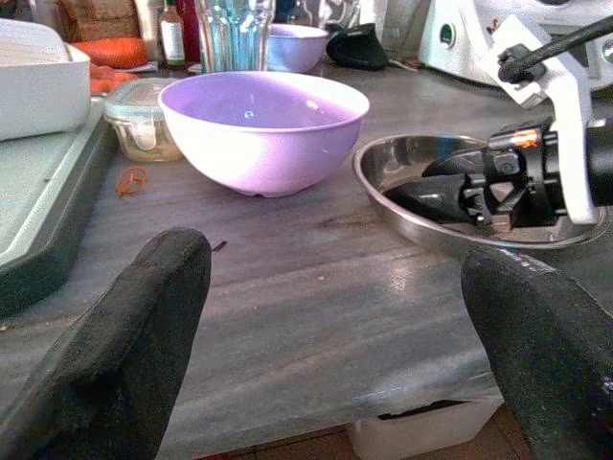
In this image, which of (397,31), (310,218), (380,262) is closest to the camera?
(380,262)

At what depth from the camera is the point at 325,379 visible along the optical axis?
0.151m

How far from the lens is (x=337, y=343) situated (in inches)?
6.53

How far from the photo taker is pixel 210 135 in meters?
0.209

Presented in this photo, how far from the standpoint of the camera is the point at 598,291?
0.661ft

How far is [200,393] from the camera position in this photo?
14.3cm

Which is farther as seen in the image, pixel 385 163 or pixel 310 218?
pixel 385 163

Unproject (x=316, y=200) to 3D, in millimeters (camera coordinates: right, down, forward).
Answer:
(4, -19, 264)

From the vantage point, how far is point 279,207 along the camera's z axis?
0.255 meters

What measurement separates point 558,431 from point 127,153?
1.018ft

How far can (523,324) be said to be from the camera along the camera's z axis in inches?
2.98

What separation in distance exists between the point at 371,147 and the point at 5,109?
0.817 feet

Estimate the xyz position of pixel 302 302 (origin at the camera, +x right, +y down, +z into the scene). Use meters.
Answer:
(-0.004, 0.035, 0.185)

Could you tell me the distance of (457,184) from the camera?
22.2 centimetres

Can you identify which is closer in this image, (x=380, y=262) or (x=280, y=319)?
(x=280, y=319)

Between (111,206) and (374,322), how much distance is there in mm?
180

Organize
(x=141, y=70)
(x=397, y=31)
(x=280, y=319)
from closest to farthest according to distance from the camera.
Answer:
(x=280, y=319)
(x=141, y=70)
(x=397, y=31)

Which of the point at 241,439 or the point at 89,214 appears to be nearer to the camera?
the point at 241,439

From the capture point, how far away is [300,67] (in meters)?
0.548

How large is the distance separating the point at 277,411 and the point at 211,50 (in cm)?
34.2

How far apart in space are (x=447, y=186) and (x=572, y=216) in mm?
64

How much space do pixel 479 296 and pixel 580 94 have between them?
0.147 metres

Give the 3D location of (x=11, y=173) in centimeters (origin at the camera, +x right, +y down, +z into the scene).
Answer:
(-18.1, -3.3, 23.2)
